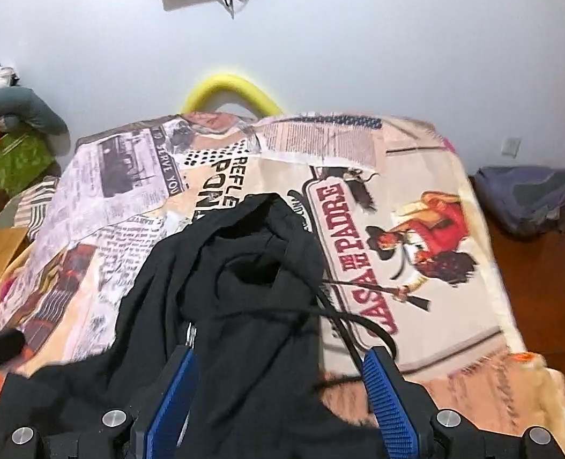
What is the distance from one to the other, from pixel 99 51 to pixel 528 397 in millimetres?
1670

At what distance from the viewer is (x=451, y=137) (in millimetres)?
1274

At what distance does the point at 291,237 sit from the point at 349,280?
8.9cm

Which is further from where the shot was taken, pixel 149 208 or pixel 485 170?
pixel 485 170

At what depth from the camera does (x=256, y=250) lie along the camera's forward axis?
1.113 feet

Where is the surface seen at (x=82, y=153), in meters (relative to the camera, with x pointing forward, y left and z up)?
(0.569, 0.400, 0.167)

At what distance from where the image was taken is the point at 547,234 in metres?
1.108

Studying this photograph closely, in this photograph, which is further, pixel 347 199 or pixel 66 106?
pixel 66 106

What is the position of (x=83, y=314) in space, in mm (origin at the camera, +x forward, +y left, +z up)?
(395, 283, -112)

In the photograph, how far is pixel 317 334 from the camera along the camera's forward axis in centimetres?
29.1

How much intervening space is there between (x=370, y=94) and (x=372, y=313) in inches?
43.37

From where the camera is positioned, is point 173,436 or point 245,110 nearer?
point 173,436

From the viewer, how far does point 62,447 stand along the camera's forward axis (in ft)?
0.180

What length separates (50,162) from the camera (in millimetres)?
1427

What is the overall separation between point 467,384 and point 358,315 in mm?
143

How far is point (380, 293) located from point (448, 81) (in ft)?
3.765

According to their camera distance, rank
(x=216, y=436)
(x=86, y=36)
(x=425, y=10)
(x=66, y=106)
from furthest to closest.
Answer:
(x=66, y=106) > (x=86, y=36) > (x=425, y=10) > (x=216, y=436)

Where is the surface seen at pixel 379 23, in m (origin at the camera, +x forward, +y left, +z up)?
(1.018, -0.355, 0.774)

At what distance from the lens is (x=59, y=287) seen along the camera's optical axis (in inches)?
16.67

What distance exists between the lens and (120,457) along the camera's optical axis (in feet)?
0.185

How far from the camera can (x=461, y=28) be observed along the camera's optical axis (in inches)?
37.72

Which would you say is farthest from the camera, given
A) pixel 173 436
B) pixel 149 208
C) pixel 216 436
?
pixel 149 208

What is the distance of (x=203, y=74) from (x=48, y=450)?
1381mm
